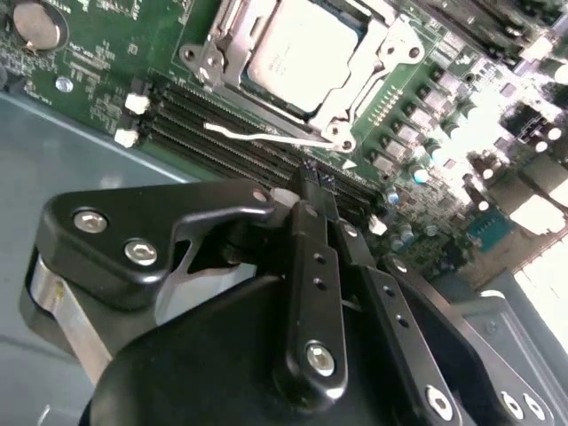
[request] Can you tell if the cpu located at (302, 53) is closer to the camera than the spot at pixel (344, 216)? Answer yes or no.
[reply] Yes.
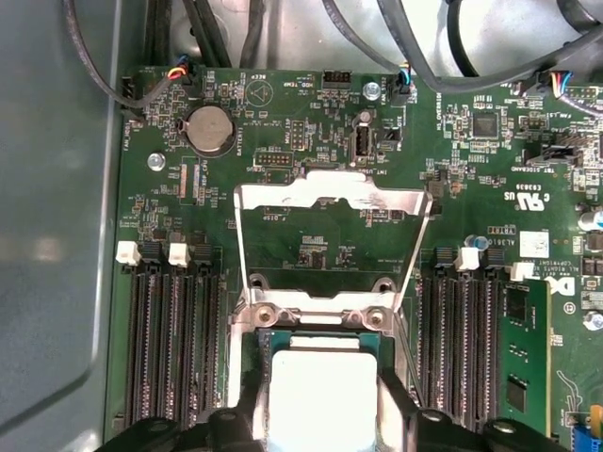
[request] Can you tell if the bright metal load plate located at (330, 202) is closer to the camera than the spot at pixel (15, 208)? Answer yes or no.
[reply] No.
